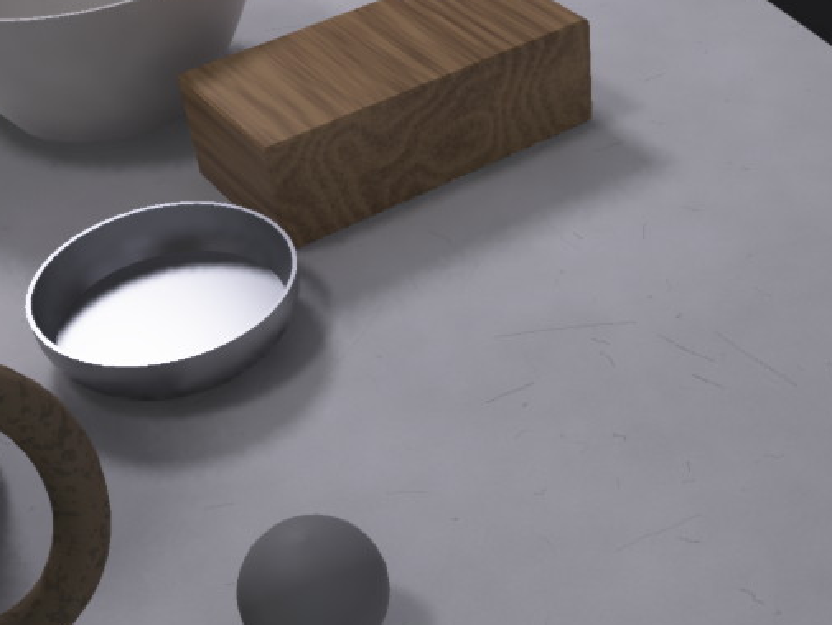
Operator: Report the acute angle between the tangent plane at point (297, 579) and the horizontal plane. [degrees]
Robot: 34
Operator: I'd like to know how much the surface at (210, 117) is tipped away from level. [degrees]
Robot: 89
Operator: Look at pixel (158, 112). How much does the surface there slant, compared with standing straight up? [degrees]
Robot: 33
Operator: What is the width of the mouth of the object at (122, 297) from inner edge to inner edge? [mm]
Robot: 64
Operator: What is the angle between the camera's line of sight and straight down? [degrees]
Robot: 52
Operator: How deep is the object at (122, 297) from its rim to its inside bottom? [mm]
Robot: 13
